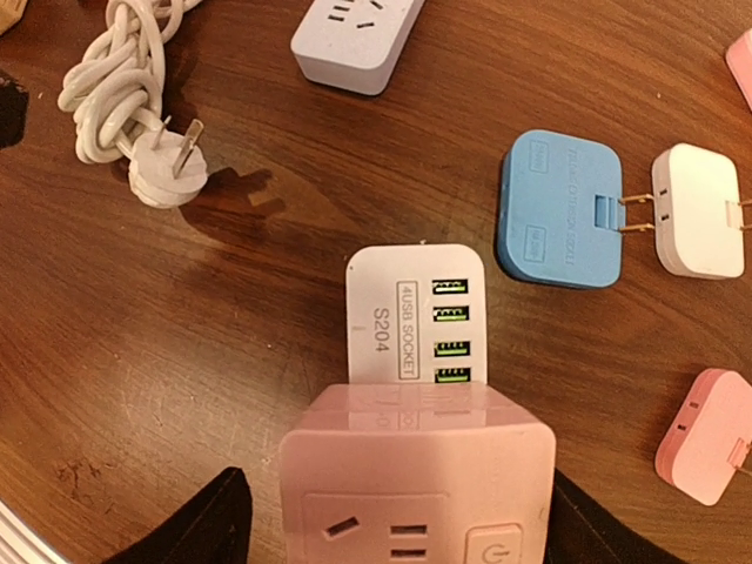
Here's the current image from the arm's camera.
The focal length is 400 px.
If a flashlight at the white power strip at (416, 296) were aimed straight at the white USB plug block at (700, 228), which way across the photo would its beam point, right or left? Answer: right
Turning the photo upside down by flipping it top to bottom, on which side would the white USB plug block at (700, 228) appear, left or right? Answer: right
